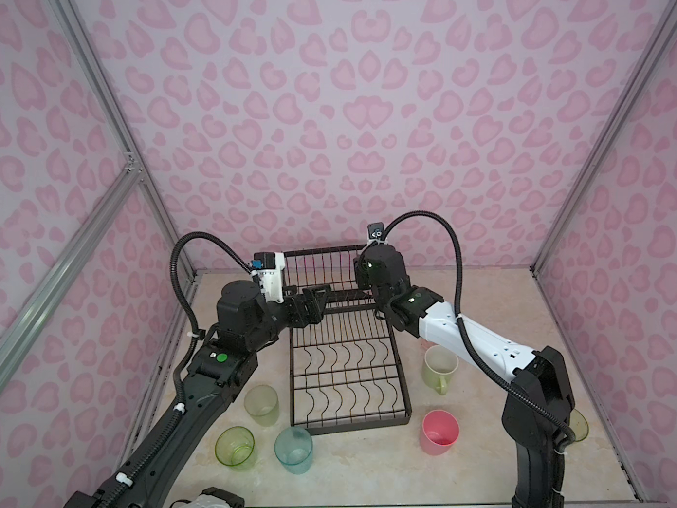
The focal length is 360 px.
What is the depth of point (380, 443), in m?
0.868
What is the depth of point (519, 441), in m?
0.542
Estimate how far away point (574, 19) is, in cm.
74.3
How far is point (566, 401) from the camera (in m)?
0.530
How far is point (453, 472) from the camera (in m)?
0.828
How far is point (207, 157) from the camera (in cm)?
96.3
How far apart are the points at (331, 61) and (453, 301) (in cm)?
60.4
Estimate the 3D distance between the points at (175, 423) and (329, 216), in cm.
78.3
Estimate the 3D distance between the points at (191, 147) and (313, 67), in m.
0.369
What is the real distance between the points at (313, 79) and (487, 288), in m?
0.798
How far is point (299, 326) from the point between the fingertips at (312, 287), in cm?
11.1
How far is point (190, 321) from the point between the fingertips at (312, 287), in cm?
24.6
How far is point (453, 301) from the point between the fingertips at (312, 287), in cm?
28.0
